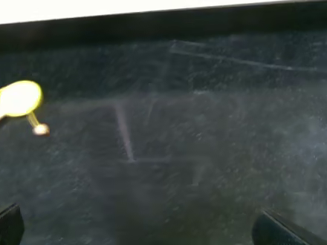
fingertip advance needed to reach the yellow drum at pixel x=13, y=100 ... 20 centimeters
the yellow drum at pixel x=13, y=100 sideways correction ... left 15 centimeters
